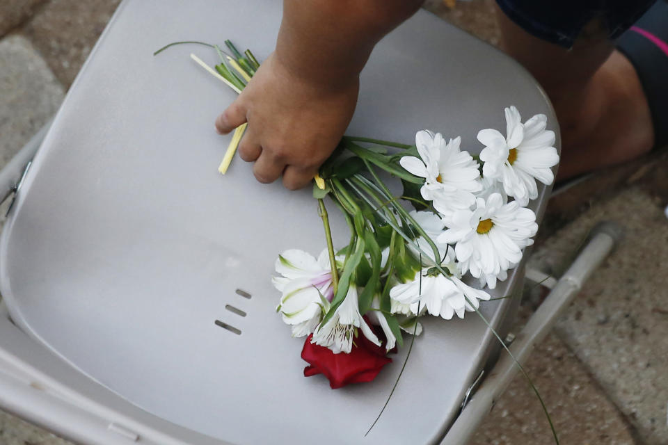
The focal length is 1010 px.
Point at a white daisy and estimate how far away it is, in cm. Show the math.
Location: (435, 289)
Endpoints: (392, 287), (488, 295)
Span in pixels = √((488 − 392)² + (295 − 287)²) = 96 px
Real span ≈ 6.4 cm
Distance from the camera = focal length × real span / span in pixels = 1010 × 6.4 / 96 = 67.3 cm
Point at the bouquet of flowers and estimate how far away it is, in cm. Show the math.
Location: (403, 233)
Endpoints: (284, 319), (548, 130)
Span in pixels = √((548 − 284)² + (319 − 130)²) = 325 px
Real span ≈ 22.2 cm
Distance from the camera = focal length × real span / span in pixels = 1010 × 22.2 / 325 = 69.0 cm
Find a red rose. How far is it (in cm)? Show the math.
Location: (345, 362)
Endpoints: (301, 357), (391, 361)
Span in pixels = √((391 − 301)² + (361 − 357)²) = 90 px
Real span ≈ 6.2 cm
Distance from the camera = focal length × real span / span in pixels = 1010 × 6.2 / 90 = 69.6 cm
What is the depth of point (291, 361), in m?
0.74
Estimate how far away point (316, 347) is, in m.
0.70
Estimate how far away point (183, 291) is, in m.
0.76
